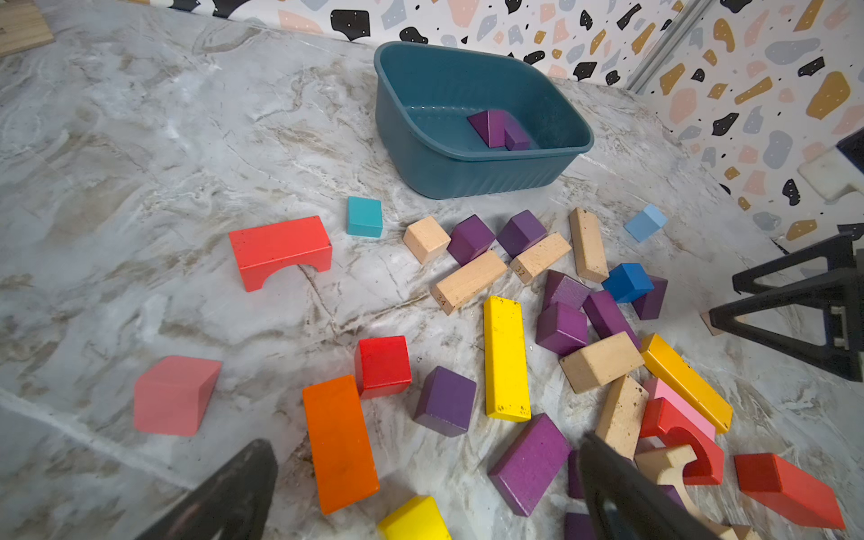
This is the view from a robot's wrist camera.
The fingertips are 0.107m off the tabletop.
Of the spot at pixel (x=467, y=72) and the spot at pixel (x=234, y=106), the spot at pixel (x=234, y=106) is lower.
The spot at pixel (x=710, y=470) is 0.025m above the tabletop.
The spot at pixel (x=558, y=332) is 0.026m above the tabletop.
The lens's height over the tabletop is 0.209m.
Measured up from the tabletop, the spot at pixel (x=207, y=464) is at 0.000m.
